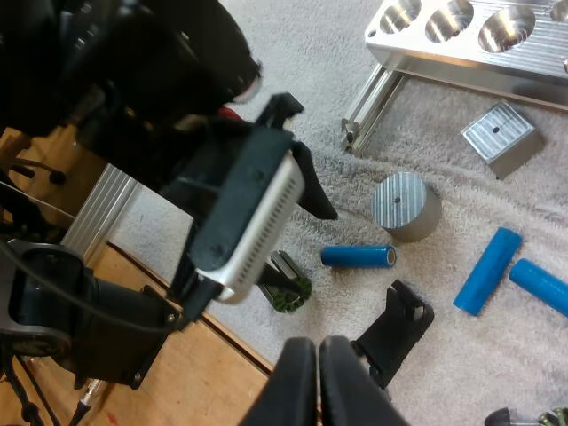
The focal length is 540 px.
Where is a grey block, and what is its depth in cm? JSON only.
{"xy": [501, 137], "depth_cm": 39.6}
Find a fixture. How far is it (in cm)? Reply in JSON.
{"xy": [461, 35], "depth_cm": 41.9}
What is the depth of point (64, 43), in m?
0.27
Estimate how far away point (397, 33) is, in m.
0.47
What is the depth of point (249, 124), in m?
0.31
